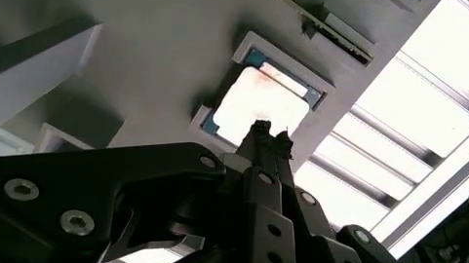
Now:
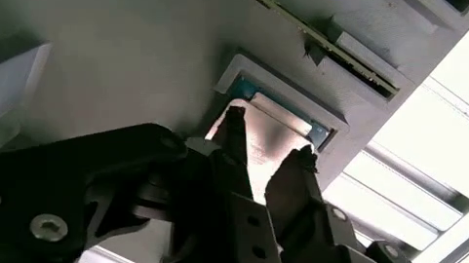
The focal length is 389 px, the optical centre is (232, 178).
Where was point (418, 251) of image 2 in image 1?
[397, 201]
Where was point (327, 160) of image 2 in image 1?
[319, 119]
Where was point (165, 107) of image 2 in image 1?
[191, 75]
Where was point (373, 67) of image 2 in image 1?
[354, 40]
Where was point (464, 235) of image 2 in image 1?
[435, 186]
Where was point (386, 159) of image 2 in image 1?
[368, 120]
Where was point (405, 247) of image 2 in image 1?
[386, 198]
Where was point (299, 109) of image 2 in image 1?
[297, 75]
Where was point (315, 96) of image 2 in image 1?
[310, 67]
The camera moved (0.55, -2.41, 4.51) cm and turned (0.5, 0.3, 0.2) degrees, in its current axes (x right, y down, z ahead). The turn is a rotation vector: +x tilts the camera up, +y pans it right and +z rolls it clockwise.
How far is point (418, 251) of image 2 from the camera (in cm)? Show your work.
Same point in image 1: (397, 201)
Lens distortion: small
With the camera's turn undone = (397, 201) rotated by (-0.5, -0.3, -0.2) degrees = (395, 204)
Shift in y = 204 − 251 = -47 px
Pixels from centre = 204 − 178 = 26 px
Depth = (focal length × move down − pixels from centre × move ahead) ÷ shift = (389 × (-2.41) − 26 × 4.51) ÷ (-47) = (-937.49 − 117.26) ÷ (-47) = -1054.75 ÷ (-47) = 22.4 cm
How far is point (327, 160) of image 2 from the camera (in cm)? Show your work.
Same point in image 1: (319, 119)
Lens distortion: small
With the camera's turn undone = (319, 119) rotated by (-0.5, -0.3, -0.2) degrees = (317, 122)
Shift in y = 122 − 160 = -38 px
Pixels from centre = 122 − 178 = -56 px
Depth = (focal length × move down − pixels from centre × move ahead) ÷ shift = (389 × (-2.41) − (-56) × 4.51) ÷ (-38) = (-937.49 − (-252.56)) ÷ (-38) = -684.93 ÷ (-38) = 18.0 cm
